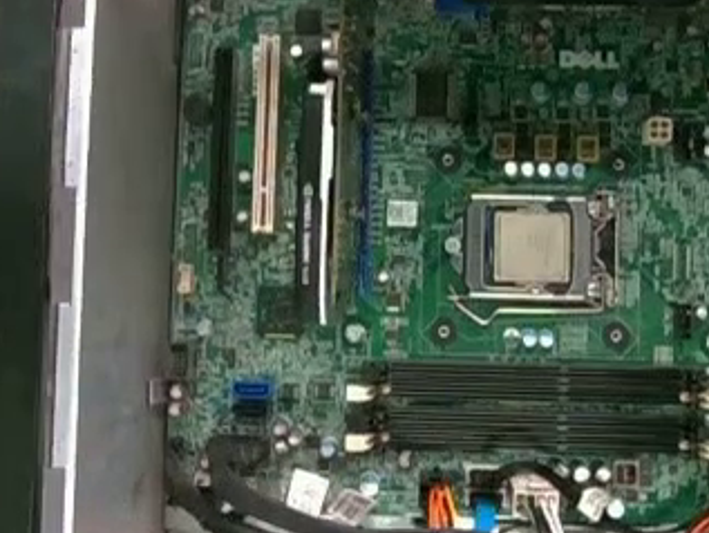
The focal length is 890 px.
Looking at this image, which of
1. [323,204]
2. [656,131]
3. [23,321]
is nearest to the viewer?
[23,321]

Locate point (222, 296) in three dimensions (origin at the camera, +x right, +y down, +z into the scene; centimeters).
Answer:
(-5.7, 1.3, 39.5)

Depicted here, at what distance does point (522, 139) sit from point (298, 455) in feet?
0.551

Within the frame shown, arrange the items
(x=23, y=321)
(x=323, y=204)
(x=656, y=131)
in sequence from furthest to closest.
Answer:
(x=656, y=131) → (x=323, y=204) → (x=23, y=321)

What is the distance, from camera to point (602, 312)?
38.0 cm

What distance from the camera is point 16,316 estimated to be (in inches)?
9.60

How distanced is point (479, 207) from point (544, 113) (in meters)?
0.051

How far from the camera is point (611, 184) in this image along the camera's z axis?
379mm

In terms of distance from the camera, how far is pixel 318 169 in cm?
32.3

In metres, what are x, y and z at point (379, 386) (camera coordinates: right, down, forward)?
(0.011, 0.051, 0.384)

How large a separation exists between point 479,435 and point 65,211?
0.678ft

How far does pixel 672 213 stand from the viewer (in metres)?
0.377

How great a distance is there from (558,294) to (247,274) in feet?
0.446

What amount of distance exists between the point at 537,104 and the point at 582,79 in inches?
0.89

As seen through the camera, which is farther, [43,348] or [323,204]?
[323,204]

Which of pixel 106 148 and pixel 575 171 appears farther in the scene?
pixel 575 171

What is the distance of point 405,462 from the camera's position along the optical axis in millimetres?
377

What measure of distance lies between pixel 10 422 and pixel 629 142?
0.268 m

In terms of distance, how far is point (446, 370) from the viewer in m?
0.382

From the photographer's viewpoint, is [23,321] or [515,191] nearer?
[23,321]

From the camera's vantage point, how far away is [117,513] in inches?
13.95

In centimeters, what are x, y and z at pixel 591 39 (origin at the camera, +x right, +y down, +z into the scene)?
(10.5, -10.1, 38.0)

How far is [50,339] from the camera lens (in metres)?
0.247
